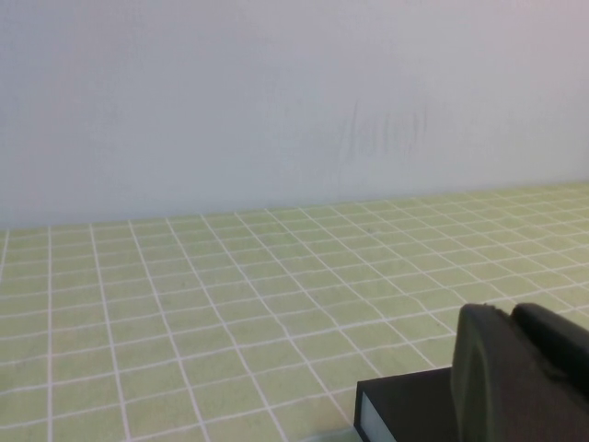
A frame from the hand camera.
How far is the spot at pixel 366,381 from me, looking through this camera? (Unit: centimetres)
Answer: 37.3
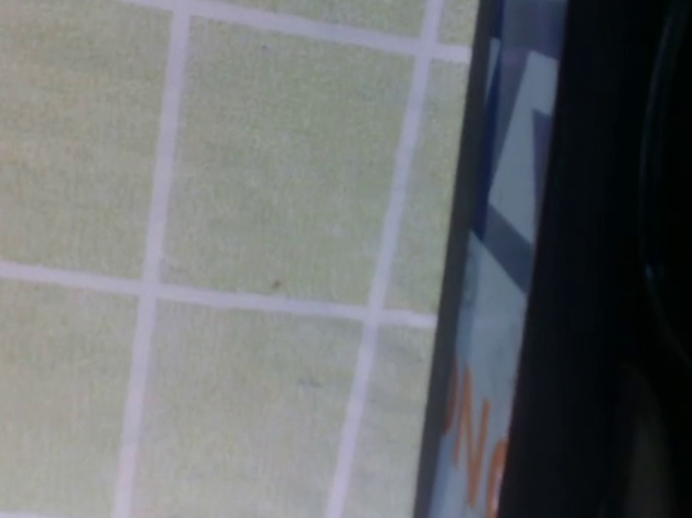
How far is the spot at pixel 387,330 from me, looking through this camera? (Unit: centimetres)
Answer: 16.0
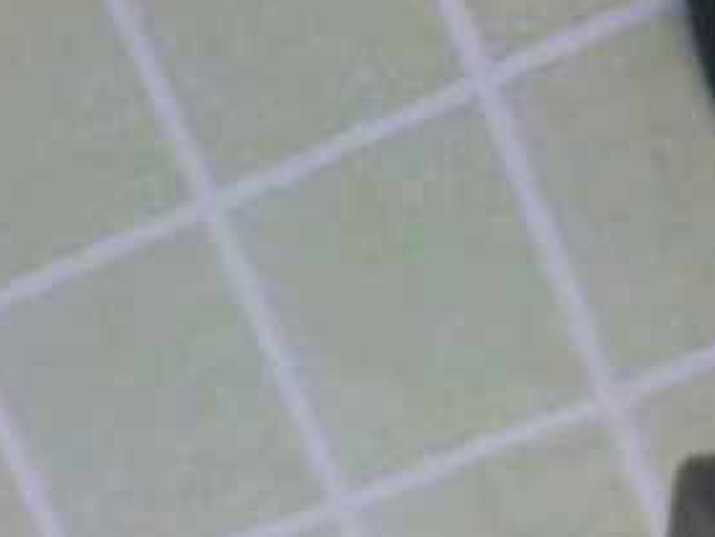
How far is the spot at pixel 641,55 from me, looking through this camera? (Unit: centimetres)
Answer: 22.7
